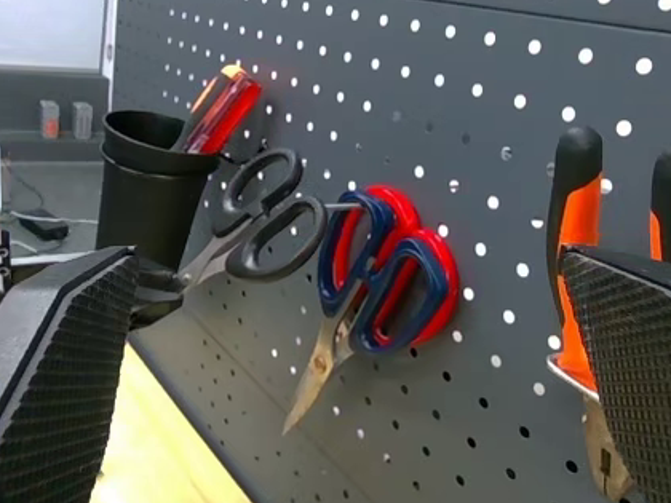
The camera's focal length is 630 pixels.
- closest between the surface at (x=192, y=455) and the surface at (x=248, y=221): The surface at (x=248, y=221)
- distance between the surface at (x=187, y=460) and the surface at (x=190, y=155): 29cm
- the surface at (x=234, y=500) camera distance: 50cm
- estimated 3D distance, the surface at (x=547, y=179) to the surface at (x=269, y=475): 33cm
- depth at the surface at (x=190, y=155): 39cm
